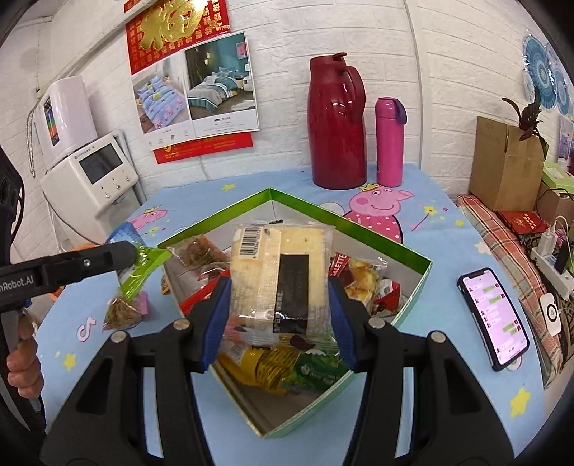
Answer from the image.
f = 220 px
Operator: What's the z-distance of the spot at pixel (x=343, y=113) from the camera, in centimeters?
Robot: About 36.5 cm from the camera.
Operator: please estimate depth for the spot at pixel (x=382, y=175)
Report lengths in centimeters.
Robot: Roughly 41.7 cm.
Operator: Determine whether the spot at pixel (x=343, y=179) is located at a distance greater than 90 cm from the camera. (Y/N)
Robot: N
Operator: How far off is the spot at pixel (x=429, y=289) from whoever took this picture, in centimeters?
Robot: It's about 21.0 cm away.
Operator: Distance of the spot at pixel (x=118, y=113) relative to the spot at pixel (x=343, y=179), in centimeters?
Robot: 72.3 cm
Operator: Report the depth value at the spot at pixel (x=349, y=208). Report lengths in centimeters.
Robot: Roughly 38.0 cm from the viewpoint.
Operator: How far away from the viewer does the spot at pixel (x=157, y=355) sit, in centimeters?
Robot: Roughly 5.6 cm.
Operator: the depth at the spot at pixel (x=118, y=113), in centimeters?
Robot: That's 52.2 cm.
